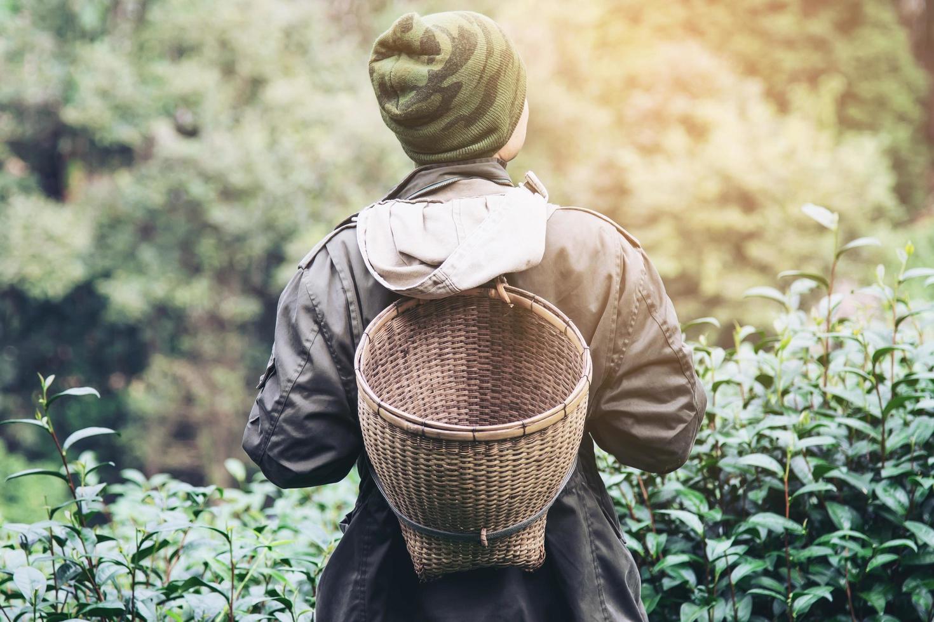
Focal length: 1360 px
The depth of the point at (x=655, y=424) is 158 cm.
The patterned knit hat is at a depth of 159 cm.
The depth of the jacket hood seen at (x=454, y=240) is 152 cm.
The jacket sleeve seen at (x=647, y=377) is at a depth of 159 cm.
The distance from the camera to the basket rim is 139 cm.
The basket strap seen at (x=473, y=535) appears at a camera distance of 147 cm.
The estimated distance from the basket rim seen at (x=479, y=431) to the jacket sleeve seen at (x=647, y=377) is 29 cm.
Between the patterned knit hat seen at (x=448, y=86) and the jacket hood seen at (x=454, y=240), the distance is 20 cm.
